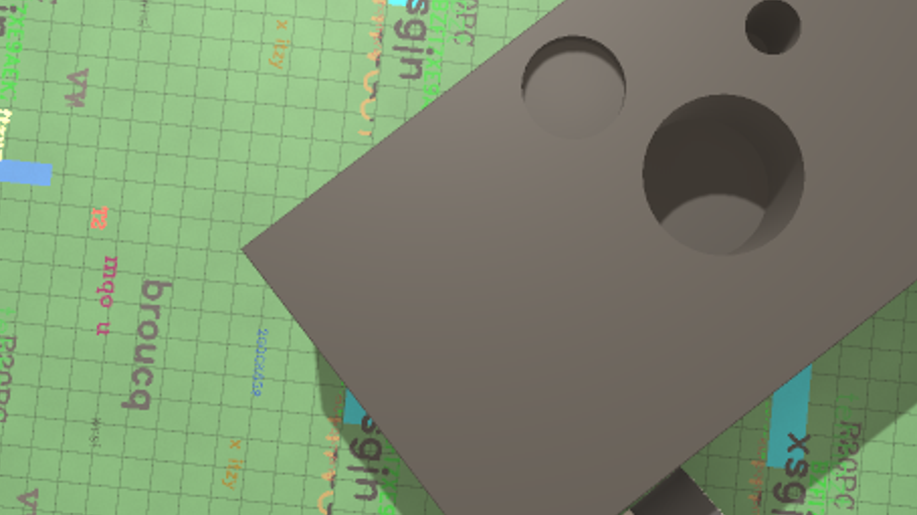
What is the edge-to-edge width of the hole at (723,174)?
48mm.

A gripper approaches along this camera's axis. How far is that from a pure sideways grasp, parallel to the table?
85 deg.

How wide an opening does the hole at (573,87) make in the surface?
31mm.

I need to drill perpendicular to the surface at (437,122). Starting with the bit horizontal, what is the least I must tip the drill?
90 deg.

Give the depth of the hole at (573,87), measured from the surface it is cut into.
4mm.

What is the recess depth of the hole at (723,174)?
32mm.

